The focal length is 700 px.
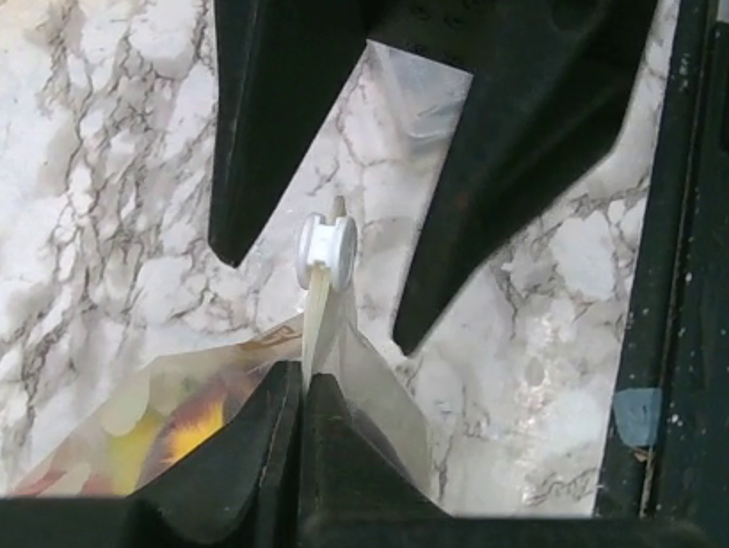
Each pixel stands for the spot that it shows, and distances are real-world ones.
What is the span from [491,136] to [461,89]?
1.034ft

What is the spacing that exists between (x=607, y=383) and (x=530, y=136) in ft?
0.94

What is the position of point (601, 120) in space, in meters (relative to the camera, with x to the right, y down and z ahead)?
(0.055, -0.036, 0.166)

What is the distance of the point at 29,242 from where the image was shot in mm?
398

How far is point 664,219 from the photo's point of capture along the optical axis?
0.44 m

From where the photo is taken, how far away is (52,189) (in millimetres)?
413

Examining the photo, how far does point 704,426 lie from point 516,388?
105 mm

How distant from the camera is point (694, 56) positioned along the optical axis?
49.3cm

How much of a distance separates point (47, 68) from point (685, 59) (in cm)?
43.0

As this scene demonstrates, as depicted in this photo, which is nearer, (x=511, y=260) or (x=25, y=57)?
(x=511, y=260)

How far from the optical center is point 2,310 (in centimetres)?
37.9

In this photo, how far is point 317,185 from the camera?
42.7cm

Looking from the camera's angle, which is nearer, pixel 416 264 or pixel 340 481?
pixel 340 481

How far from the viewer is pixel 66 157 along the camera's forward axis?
423 millimetres

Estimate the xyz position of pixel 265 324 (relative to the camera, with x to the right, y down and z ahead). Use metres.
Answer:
(-0.056, 0.029, 0.387)

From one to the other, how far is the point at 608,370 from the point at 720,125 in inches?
7.68

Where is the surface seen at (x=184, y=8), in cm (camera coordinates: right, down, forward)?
(-12.4, -18.2, 47.9)

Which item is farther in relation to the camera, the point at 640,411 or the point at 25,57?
the point at 25,57

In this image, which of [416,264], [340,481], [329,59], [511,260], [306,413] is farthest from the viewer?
[511,260]

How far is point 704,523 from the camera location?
361 mm

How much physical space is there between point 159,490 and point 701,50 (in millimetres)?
520

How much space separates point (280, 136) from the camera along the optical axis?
0.17 metres

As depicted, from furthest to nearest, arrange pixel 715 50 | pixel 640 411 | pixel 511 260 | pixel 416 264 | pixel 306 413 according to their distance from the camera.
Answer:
pixel 715 50
pixel 511 260
pixel 640 411
pixel 416 264
pixel 306 413
